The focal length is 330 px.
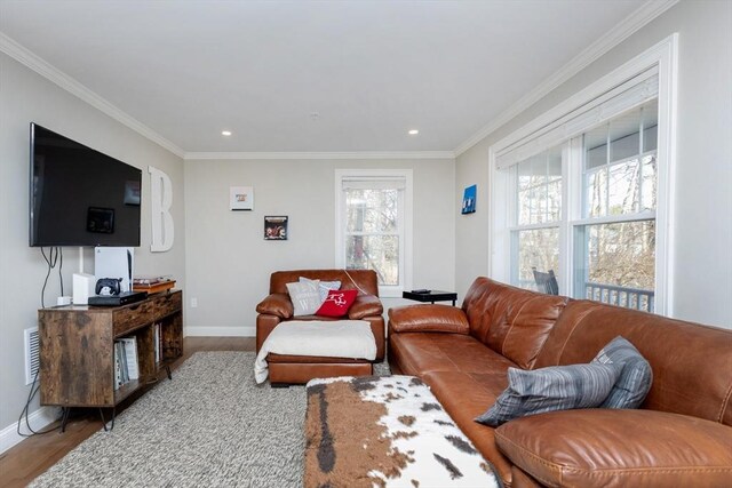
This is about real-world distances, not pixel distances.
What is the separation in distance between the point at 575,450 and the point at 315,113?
2963 mm

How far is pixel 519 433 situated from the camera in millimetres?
959

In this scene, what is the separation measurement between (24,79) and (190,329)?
3.07 metres

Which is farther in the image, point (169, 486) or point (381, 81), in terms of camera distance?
point (381, 81)

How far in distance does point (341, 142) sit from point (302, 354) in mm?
2419

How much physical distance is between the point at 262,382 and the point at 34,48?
8.79 feet

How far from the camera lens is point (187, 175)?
429 centimetres

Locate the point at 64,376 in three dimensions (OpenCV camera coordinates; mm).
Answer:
(-1858, 818, 2062)

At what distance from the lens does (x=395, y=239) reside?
176 inches

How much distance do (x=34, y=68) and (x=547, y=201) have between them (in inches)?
151

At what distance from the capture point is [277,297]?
11.0 ft

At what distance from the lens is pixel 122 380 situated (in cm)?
238

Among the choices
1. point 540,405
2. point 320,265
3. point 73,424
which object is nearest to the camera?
point 540,405

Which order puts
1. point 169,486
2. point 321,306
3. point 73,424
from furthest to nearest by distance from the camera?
point 321,306 > point 73,424 > point 169,486

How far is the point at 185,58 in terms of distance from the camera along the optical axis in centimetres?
215

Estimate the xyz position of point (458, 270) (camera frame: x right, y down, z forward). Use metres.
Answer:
(1.18, 0.34, 4.30)

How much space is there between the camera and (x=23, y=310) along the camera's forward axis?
2082 mm

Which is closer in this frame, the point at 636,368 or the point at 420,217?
the point at 636,368

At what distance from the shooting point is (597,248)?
234 cm

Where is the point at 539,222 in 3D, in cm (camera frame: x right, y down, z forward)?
(153, -19, 296)

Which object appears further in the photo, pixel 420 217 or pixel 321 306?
pixel 420 217

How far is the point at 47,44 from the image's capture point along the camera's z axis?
200 centimetres

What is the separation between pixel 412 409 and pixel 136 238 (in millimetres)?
2773
